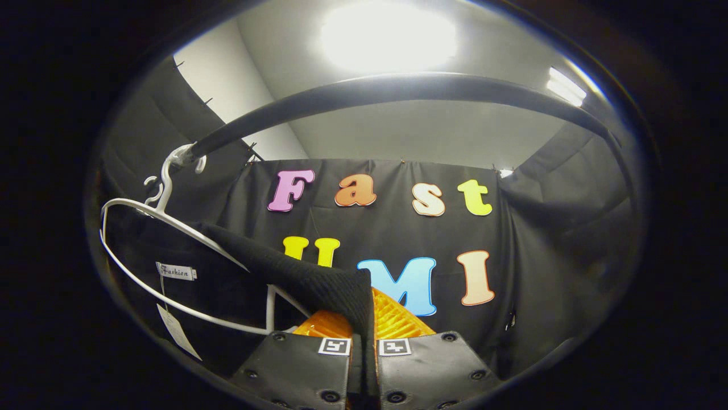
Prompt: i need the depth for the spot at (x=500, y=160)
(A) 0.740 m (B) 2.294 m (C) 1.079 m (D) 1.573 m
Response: B

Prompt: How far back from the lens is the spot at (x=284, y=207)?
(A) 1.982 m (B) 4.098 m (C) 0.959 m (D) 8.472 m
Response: C

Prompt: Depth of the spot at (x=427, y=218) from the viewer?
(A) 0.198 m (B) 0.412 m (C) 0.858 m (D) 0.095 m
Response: C

